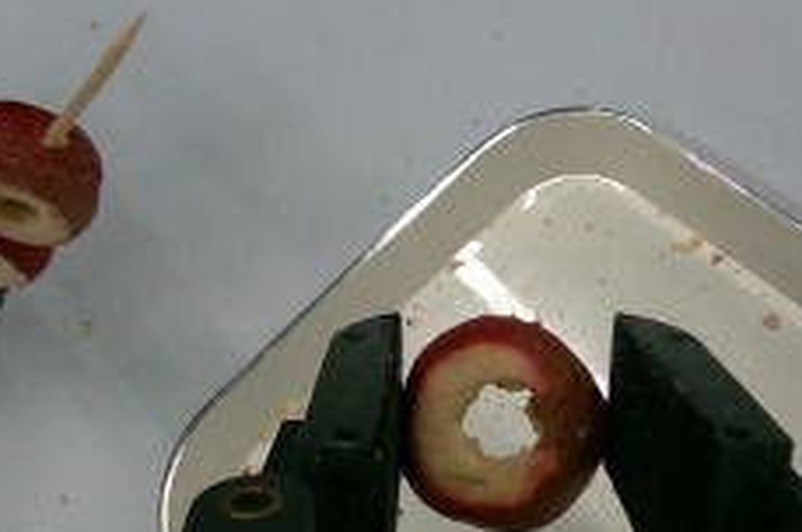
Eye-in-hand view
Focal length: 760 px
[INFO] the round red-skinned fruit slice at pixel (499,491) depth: 8 cm.
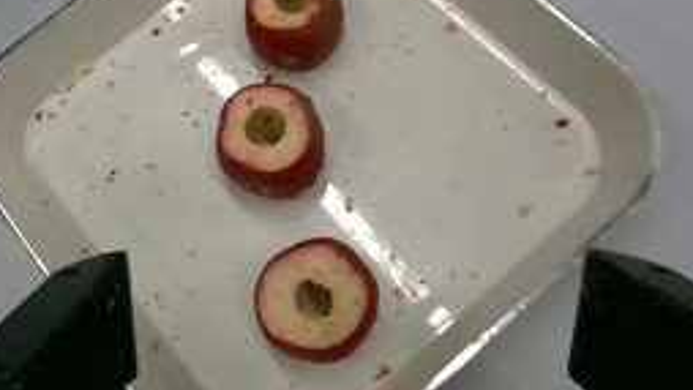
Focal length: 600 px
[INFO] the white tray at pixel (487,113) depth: 17 cm.
